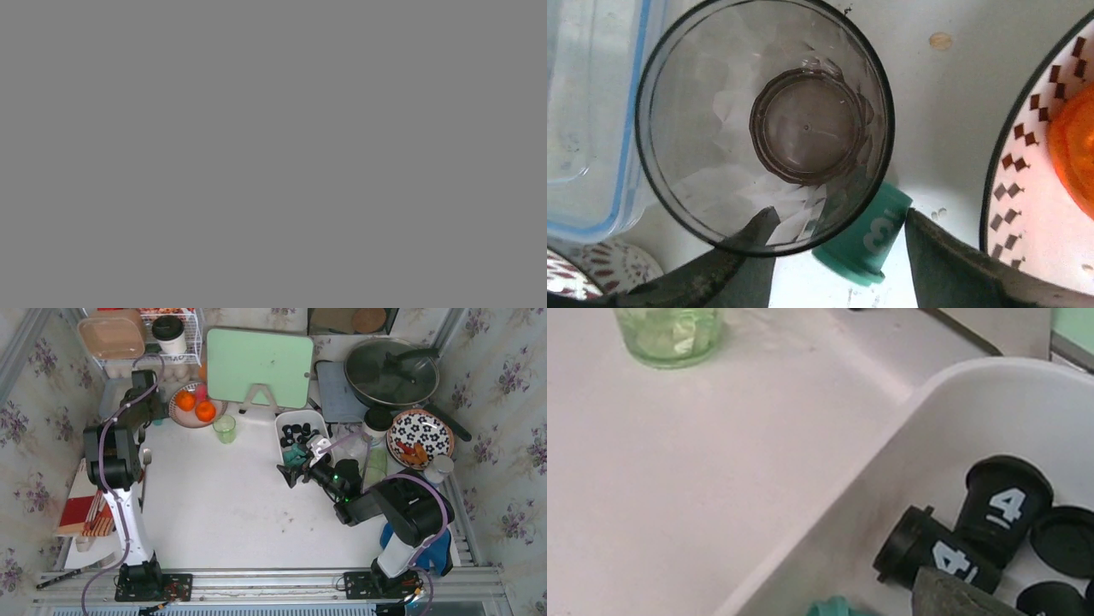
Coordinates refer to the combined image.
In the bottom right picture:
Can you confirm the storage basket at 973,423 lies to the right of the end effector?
yes
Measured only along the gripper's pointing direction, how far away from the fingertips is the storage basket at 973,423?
approximately 0.127 m
